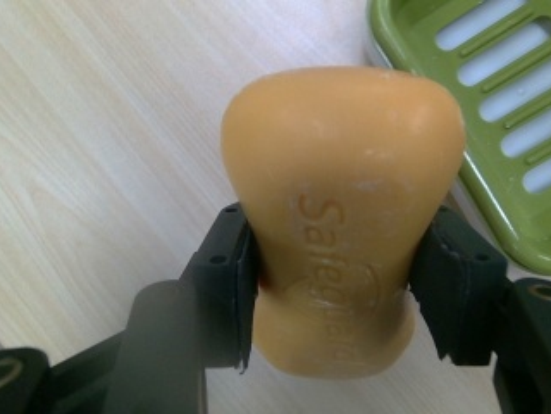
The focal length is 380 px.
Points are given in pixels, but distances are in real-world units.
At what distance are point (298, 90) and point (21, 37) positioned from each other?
0.197m

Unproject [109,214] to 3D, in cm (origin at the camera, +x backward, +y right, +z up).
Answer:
(-19.6, -8.4, -0.4)

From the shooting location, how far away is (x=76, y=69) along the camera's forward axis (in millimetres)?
194

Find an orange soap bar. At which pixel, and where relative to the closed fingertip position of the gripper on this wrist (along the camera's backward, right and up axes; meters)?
[341,216], offset (0.038, -0.003, 0.005)

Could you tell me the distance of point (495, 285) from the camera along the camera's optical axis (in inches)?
2.69

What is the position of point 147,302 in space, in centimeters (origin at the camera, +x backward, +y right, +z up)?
(-6.8, -2.3, -1.7)

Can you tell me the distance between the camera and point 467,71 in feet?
0.495

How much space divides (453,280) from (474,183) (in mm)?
72

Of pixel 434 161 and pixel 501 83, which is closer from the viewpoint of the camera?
pixel 434 161

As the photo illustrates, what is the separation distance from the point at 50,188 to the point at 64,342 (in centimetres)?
8.3

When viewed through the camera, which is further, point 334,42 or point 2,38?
point 2,38

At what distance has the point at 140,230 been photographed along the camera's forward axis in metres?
0.193

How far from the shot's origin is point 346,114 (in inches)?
2.60

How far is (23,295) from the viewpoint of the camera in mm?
211

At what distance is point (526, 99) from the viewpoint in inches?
5.89

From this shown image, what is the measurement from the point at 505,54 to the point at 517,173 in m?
0.050

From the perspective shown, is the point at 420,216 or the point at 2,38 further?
the point at 2,38

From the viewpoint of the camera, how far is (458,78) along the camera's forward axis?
15.1 centimetres

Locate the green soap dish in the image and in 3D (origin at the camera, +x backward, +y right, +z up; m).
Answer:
(539, 130), at (-0.149, 0.111, 0.032)
